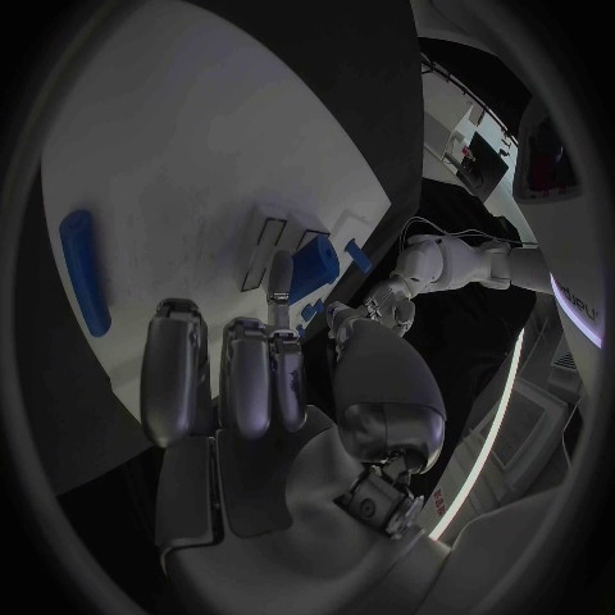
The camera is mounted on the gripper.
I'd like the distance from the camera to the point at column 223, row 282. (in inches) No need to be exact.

Estimated at 5 inches.

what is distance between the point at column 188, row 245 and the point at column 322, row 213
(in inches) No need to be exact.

It's about 4 inches.

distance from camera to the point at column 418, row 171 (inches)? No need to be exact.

It's about 10 inches away.

